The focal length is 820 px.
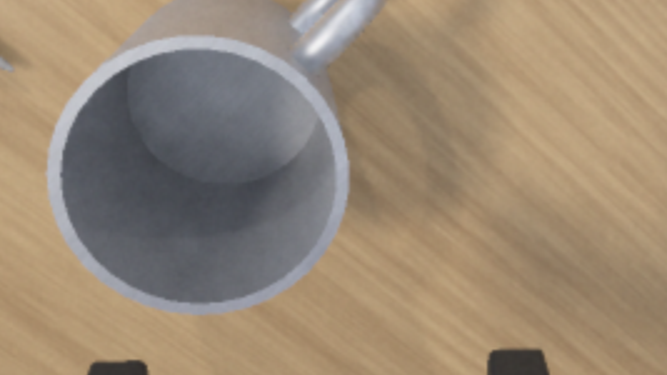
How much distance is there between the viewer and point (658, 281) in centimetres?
31.4

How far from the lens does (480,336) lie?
1.040 ft

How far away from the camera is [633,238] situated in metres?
0.307

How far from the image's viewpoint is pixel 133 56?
0.606 ft

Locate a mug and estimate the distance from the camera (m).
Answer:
[216, 143], 0.280 m

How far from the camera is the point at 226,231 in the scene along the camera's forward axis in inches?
9.76
